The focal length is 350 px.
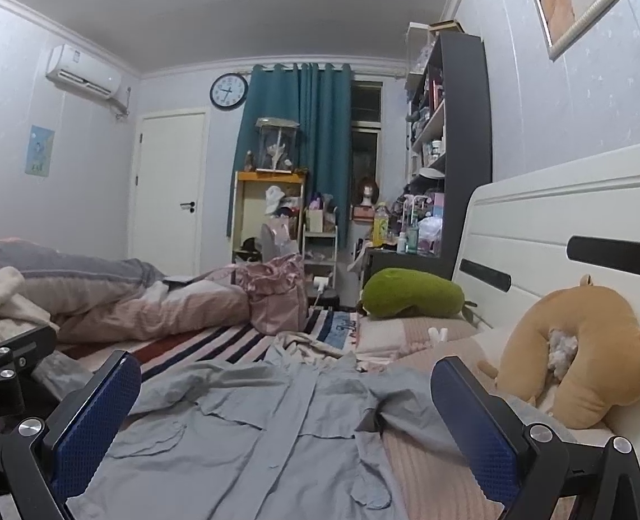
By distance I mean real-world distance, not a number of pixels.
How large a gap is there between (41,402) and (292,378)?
581 millimetres

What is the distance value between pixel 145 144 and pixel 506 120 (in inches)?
142.84

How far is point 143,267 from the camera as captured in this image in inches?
43.54

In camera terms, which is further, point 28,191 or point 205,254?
point 205,254

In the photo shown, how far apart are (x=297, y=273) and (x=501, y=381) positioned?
32.29 inches

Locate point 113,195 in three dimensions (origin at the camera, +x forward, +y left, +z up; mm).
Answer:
(3257, 2255, 721)

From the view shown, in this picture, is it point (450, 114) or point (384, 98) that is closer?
point (450, 114)

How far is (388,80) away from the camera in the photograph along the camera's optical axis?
3.149 meters

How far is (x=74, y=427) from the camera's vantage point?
0.212 ft

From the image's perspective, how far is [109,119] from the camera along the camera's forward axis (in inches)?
116.90

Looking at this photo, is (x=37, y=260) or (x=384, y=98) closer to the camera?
(x=37, y=260)

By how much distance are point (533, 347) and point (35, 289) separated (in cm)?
111.2

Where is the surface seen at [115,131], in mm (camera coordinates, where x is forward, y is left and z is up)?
(3107, 2214, 1422)

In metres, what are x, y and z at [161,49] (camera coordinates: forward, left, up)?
(2.829, 1.594, 2.225)

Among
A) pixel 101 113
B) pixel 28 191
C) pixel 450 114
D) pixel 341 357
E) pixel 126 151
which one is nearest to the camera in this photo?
pixel 341 357

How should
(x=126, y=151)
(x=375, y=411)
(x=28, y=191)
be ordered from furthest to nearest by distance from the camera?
(x=126, y=151)
(x=28, y=191)
(x=375, y=411)

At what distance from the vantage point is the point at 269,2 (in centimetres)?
217.8

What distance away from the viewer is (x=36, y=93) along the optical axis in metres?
1.892

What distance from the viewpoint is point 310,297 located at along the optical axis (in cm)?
210.9

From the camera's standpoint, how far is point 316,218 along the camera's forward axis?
3095 mm

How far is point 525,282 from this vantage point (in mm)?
873

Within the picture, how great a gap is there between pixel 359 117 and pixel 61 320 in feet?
10.489

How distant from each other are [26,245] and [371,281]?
1125 mm
